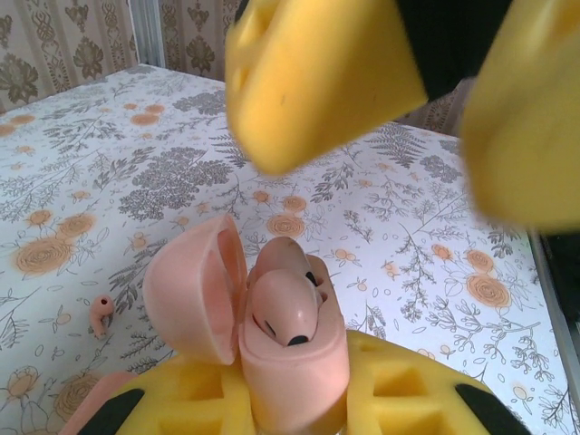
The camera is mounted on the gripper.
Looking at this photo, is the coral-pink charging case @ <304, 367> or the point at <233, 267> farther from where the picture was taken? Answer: the point at <233, 267>
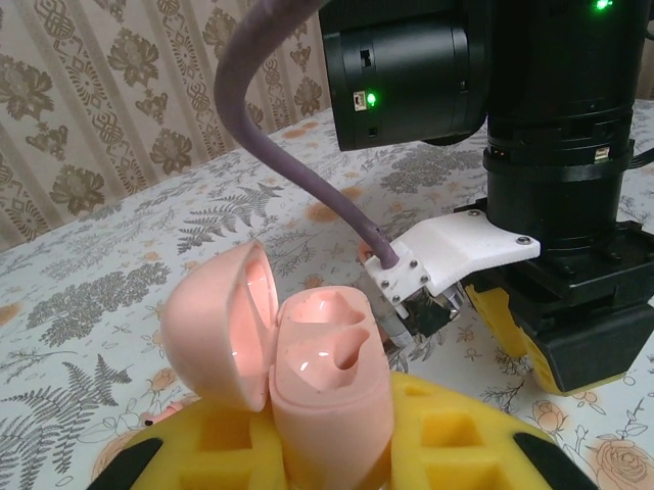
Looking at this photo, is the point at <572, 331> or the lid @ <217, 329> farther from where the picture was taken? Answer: the point at <572, 331>
